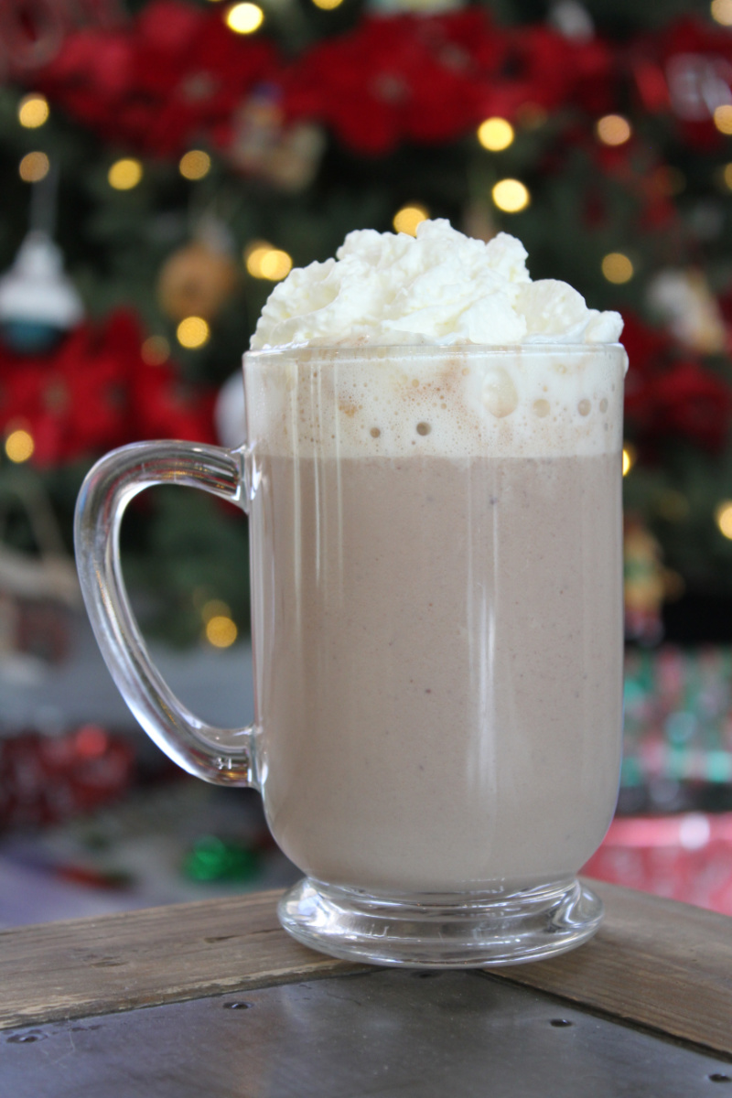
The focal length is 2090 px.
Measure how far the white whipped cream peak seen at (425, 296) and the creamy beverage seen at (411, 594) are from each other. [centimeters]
6.3 centimeters
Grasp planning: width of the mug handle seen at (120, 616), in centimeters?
4.2 centimeters
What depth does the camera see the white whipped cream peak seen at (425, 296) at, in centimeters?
43.7 centimeters
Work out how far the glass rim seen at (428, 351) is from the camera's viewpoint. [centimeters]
42.6 centimeters
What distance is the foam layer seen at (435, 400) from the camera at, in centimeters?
42.6 centimeters
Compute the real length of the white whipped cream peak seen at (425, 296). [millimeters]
74 millimeters
